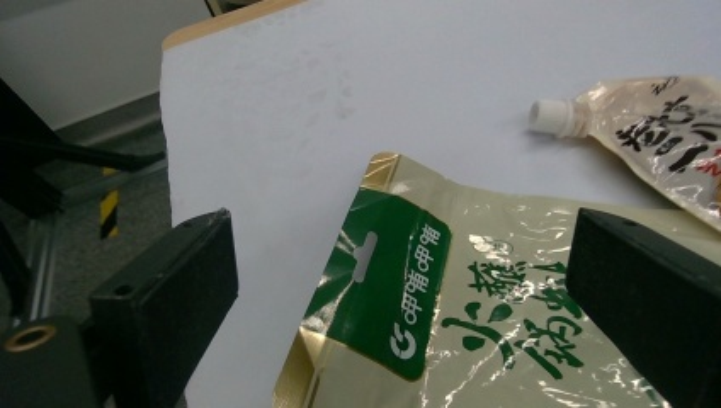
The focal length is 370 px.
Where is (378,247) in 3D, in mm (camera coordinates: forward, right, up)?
(146, 7, -17)

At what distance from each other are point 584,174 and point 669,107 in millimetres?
60

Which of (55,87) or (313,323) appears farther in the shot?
(55,87)

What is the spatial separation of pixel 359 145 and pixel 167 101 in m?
0.170

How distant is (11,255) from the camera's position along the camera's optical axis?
37.37 inches

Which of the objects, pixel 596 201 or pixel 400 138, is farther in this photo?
pixel 400 138

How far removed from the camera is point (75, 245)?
1.078m

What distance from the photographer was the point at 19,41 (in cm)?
106.4

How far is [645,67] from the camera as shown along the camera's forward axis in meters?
0.228

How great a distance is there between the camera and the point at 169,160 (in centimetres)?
24.4

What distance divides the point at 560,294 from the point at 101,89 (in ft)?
4.961

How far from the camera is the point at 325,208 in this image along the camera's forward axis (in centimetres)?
20.0

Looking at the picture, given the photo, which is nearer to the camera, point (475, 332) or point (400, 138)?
point (475, 332)

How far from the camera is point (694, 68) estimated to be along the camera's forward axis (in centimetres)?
22.0

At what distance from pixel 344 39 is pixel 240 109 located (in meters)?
0.106

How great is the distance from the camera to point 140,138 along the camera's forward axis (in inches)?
51.35

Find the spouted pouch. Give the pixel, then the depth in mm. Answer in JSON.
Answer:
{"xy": [647, 135], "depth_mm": 183}

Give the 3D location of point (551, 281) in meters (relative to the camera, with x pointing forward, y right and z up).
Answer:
(0.157, 0.081, -0.033)
